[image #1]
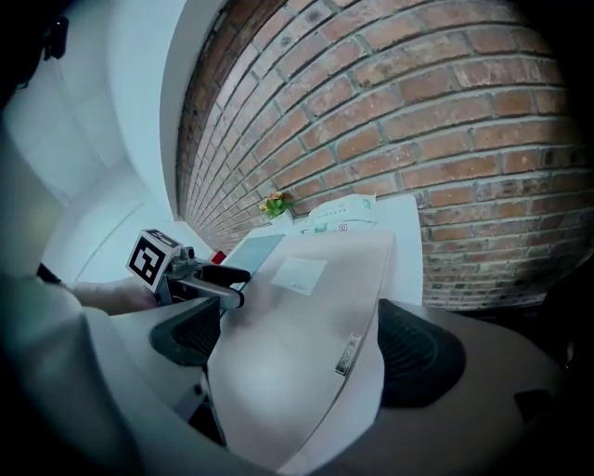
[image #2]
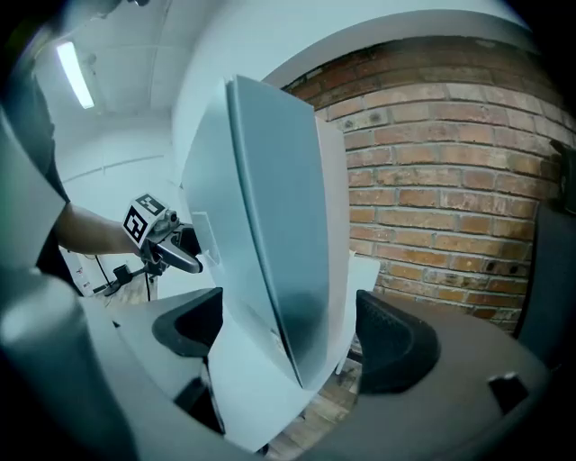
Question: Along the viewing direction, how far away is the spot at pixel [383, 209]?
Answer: around 364 millimetres

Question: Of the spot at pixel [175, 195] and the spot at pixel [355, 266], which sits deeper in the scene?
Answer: the spot at pixel [175, 195]

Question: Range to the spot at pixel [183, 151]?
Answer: around 1308 millimetres

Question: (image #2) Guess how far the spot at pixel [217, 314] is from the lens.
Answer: around 82 millimetres

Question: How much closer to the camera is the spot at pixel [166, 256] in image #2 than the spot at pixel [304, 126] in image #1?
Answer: 113 millimetres

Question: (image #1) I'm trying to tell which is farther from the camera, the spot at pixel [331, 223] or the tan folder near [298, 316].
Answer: the spot at pixel [331, 223]

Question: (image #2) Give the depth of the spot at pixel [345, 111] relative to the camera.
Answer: around 341 millimetres

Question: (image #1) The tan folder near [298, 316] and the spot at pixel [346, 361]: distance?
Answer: around 59 millimetres

